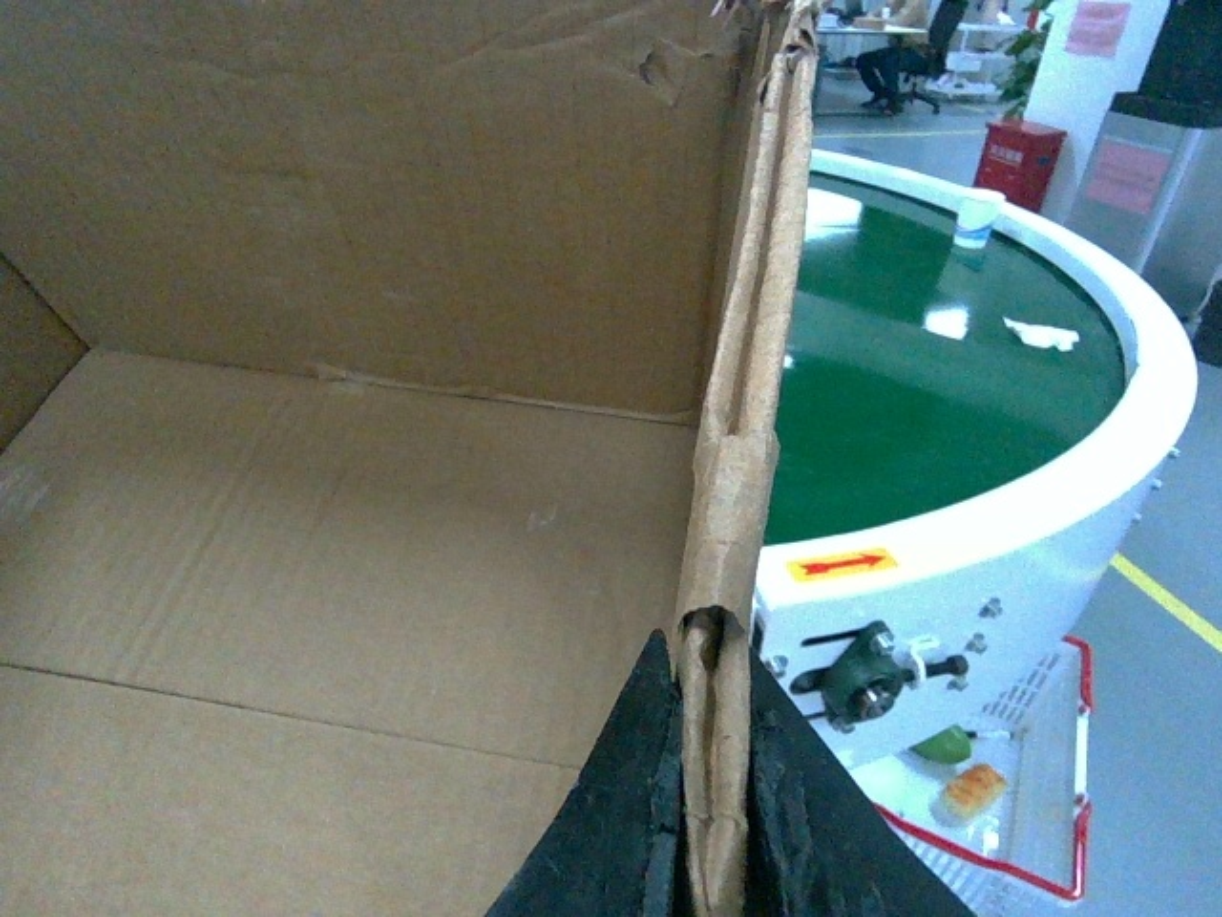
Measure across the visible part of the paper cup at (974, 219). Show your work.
True span ≈ 9.8 cm
Edge pixels: (964, 247), (986, 190)
Apparent span = √((986 − 964)² + (247 − 190)²) = 61 px
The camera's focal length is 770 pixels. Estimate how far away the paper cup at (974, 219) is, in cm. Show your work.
Depth = focal length × true span / apparent span = 770 × 9.8 / 61 = 123.7 cm
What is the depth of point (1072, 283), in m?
1.158
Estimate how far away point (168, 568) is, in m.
0.300
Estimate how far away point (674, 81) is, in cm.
20.7
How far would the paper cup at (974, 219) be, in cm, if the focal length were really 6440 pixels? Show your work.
Depth = focal length × true span / apparent span = 6440 × 9.8 / 61 = 1034.6 cm
